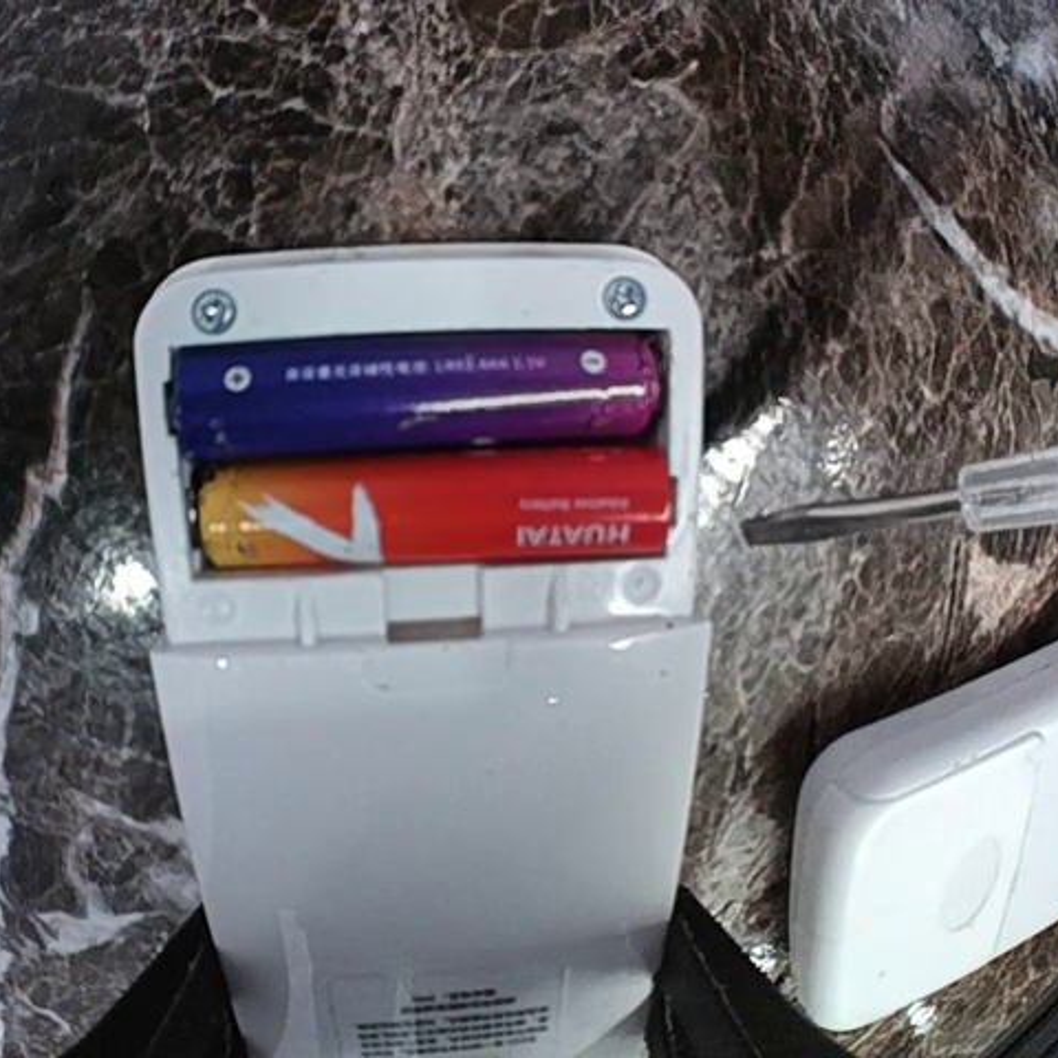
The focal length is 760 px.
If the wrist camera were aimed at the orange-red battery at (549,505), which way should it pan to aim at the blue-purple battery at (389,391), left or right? left
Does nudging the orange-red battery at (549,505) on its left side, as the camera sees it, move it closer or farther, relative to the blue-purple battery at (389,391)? farther
